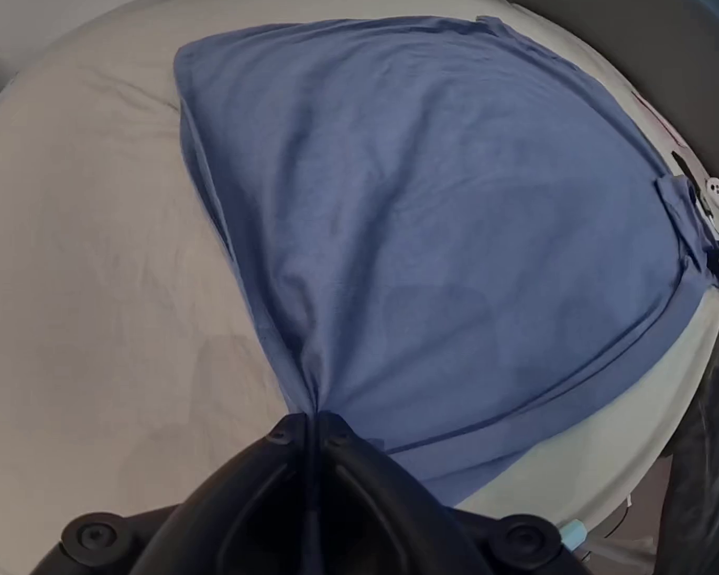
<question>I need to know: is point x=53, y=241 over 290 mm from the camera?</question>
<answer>No.</answer>
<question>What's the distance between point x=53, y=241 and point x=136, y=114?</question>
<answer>141 mm.</answer>
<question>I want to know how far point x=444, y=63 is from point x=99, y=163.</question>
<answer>356 mm.</answer>
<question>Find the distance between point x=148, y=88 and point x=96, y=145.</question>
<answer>94 mm.</answer>
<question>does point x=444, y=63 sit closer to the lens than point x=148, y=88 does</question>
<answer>No.</answer>
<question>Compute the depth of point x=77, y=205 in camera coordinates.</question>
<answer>142 mm.</answer>
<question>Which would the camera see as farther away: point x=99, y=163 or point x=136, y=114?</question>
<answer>Point x=136, y=114.</answer>
